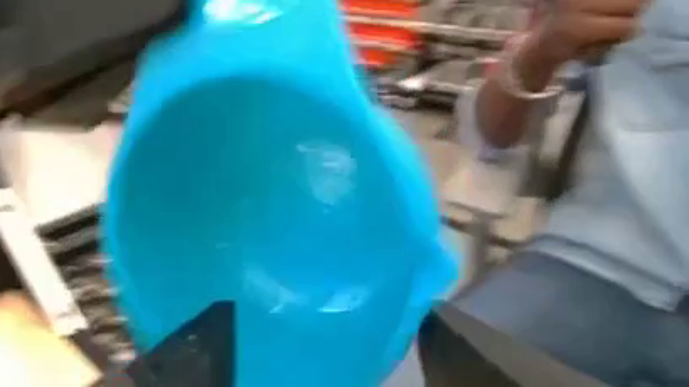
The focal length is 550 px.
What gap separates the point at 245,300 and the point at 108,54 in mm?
64

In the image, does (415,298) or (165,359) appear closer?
(165,359)

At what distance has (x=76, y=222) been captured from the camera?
58.4cm

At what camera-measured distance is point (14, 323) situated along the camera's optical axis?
0.46 meters

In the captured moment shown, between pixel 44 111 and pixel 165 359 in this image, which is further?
pixel 44 111

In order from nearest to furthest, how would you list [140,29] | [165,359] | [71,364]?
[165,359]
[140,29]
[71,364]

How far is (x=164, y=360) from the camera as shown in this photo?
0.07 m

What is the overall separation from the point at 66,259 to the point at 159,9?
53.3 centimetres

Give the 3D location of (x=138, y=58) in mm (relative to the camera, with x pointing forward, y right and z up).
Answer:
(107, -41, 27)

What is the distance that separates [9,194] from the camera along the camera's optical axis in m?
0.47

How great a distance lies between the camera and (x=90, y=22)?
102 millimetres

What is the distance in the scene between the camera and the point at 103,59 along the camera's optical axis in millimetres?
105

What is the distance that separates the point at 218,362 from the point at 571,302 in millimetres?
774

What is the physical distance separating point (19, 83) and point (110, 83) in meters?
0.02

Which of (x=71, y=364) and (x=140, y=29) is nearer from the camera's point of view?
(x=140, y=29)

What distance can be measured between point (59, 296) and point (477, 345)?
0.47 meters

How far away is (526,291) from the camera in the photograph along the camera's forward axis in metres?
0.79

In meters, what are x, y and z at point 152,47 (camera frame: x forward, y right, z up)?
(0.105, -0.038, 0.028)

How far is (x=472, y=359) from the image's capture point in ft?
0.27

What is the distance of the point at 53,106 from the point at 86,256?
0.51m

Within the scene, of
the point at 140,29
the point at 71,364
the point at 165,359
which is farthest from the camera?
the point at 71,364

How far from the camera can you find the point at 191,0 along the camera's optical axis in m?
0.10

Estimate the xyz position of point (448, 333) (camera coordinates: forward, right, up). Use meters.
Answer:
(0.091, 0.017, -0.023)
